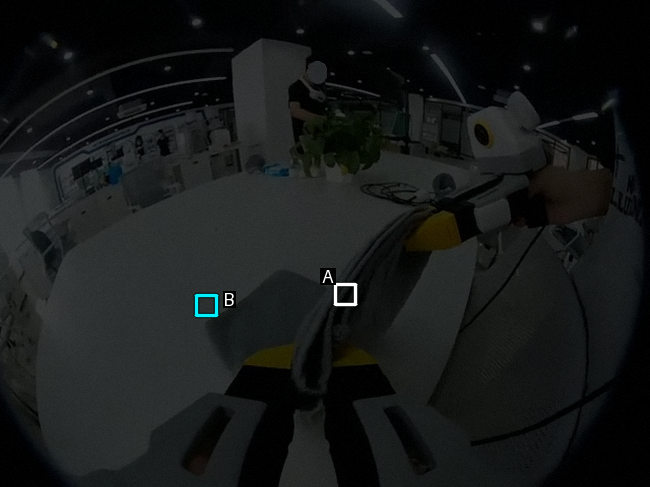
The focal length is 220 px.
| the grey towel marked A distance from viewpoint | 5 inches |
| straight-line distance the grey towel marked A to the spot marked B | 11 inches |
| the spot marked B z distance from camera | 13 inches |
